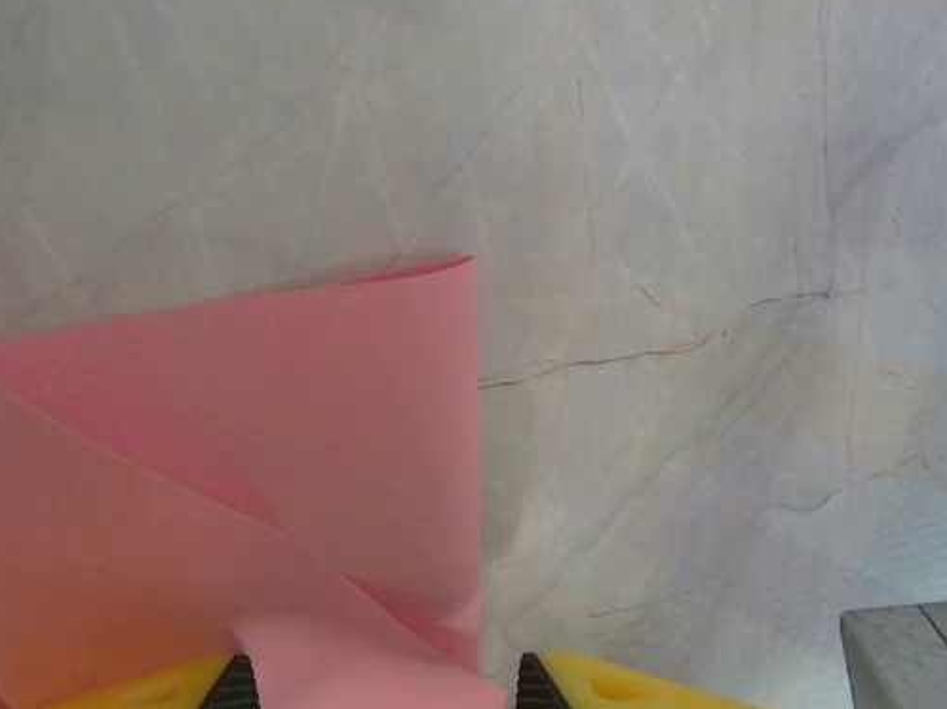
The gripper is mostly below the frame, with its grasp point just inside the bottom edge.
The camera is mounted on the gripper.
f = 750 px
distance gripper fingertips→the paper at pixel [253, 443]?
It's 3.6 cm.

